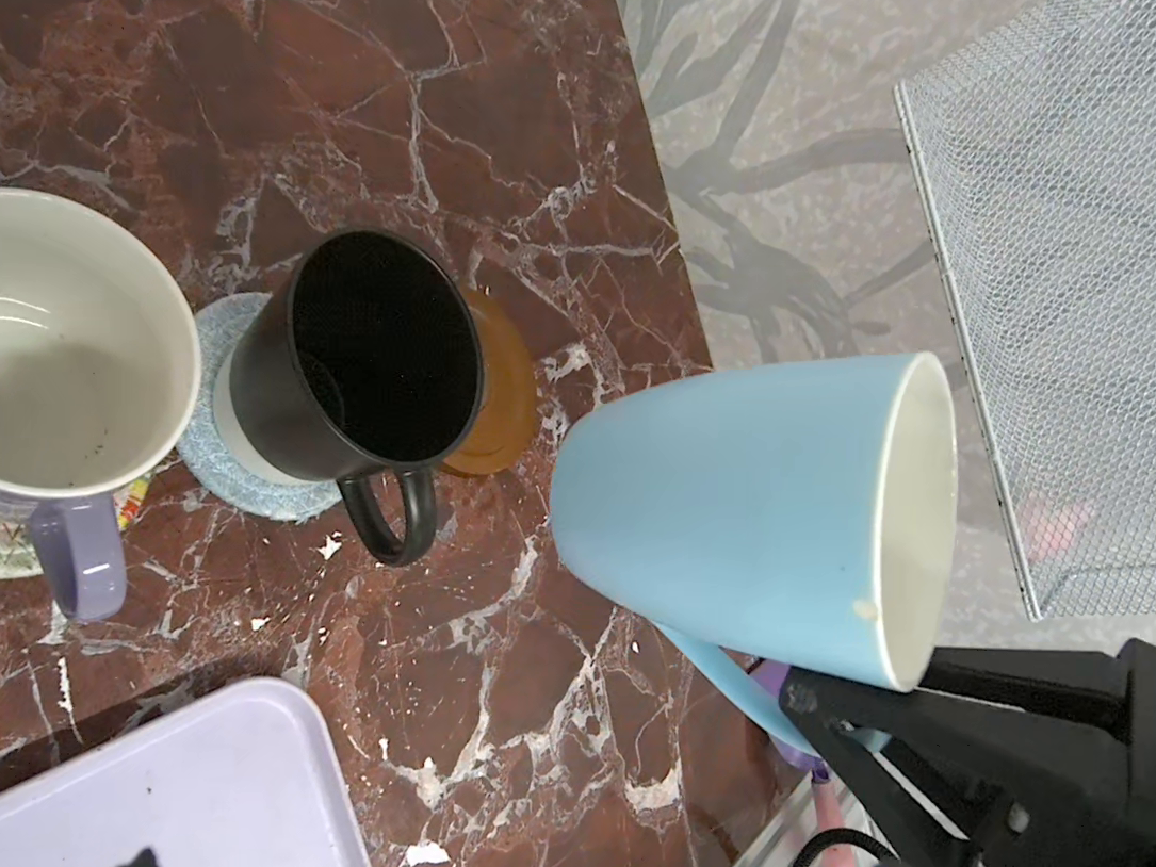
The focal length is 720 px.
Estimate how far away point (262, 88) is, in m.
0.379
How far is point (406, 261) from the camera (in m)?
0.298
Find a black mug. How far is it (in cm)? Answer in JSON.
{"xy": [354, 371], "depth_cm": 35.3}
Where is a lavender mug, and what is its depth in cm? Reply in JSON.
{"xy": [27, 322], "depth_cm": 27.8}
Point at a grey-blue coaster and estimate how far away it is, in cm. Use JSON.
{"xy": [290, 504], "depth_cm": 34.9}
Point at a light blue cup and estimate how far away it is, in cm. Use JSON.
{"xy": [751, 494], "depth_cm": 18.5}
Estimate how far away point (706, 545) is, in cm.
19.4
